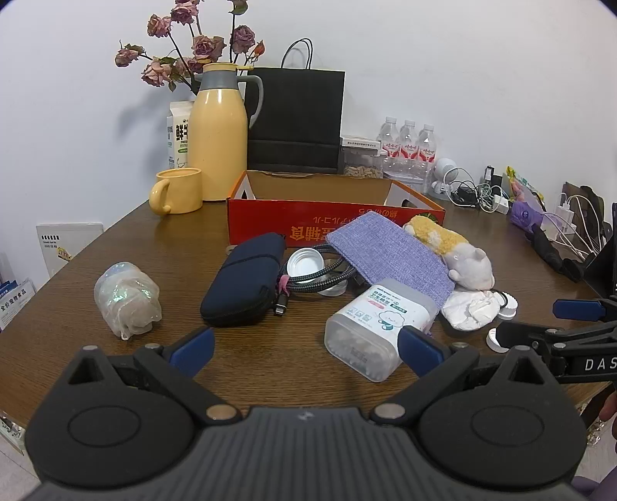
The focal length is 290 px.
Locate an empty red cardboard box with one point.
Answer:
(332, 224)

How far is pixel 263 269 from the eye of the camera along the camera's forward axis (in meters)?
0.27

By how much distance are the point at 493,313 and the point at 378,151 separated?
0.54 meters

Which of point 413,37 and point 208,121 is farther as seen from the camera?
point 413,37

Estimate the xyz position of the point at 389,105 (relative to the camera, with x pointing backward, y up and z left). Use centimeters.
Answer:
(-76.3, 46.3, -25.1)

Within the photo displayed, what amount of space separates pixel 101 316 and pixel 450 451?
1.032 ft

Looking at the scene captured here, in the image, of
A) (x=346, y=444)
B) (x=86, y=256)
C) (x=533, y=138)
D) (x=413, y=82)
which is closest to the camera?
(x=346, y=444)

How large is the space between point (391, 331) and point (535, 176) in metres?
1.16

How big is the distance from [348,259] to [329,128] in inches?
20.24

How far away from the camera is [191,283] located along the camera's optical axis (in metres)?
0.32

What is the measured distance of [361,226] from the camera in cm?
32.8

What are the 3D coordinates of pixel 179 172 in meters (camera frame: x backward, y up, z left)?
(-0.560, 0.182, 0.274)

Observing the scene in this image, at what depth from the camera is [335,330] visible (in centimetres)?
21.9

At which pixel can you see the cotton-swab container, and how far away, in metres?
(370, 328), 0.205 metres

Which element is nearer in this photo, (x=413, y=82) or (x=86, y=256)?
(x=86, y=256)

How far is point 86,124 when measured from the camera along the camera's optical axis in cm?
70.8

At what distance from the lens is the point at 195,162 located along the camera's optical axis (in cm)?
56.7

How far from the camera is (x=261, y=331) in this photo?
0.25 meters

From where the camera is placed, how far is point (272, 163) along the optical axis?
0.72 meters
